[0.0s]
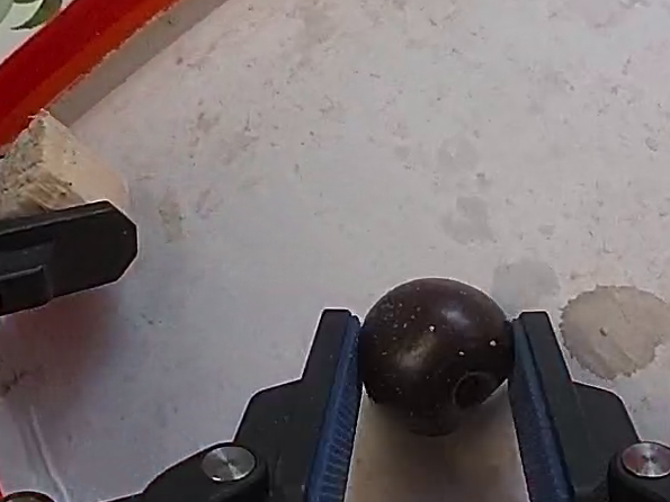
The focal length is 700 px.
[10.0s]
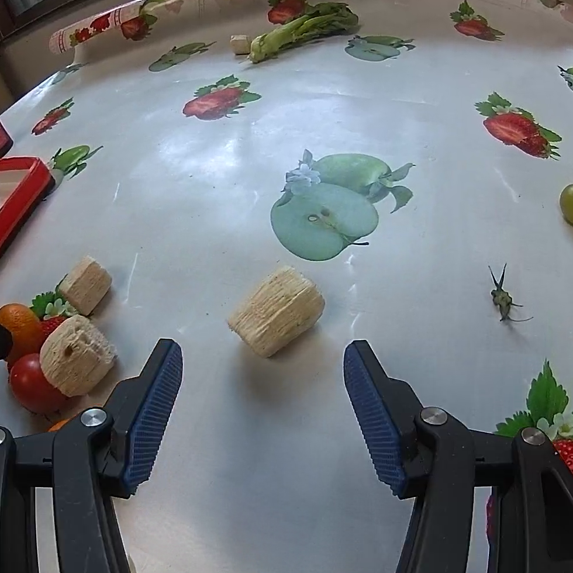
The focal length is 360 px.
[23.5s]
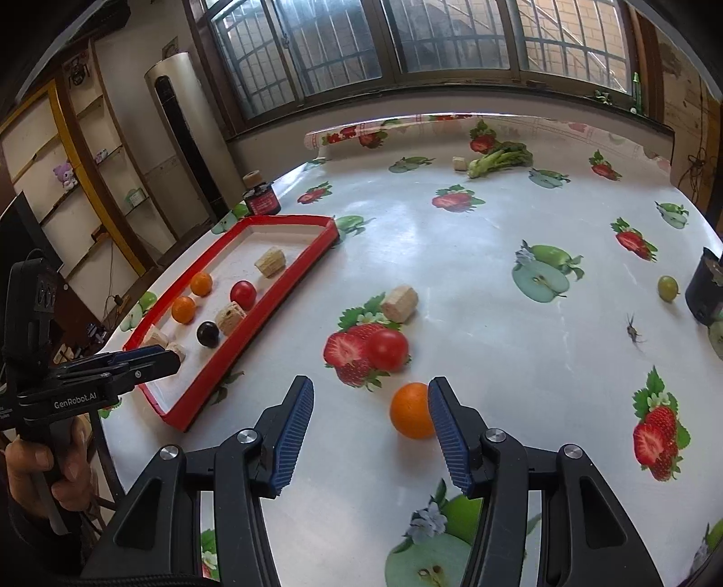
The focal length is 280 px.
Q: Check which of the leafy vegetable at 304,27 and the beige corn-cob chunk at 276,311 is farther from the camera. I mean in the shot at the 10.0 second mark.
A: The leafy vegetable is further away.
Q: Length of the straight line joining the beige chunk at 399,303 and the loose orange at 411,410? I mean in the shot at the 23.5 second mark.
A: Around 9.3 centimetres.
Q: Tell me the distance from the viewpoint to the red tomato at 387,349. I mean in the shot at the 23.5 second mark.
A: I'd estimate 19.4 centimetres.
